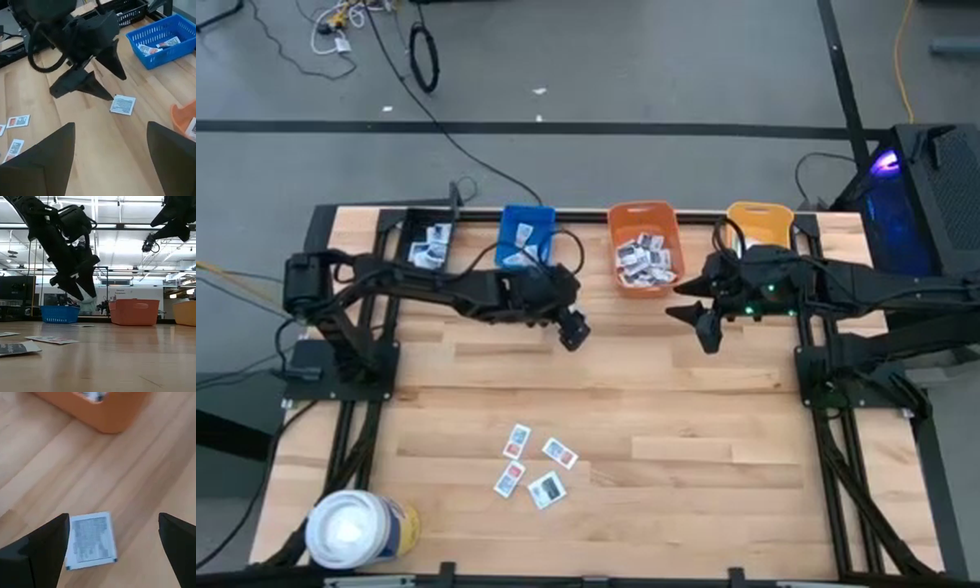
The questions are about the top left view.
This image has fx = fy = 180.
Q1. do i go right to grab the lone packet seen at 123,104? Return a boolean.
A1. True

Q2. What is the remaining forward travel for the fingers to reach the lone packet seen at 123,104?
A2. 279 mm.

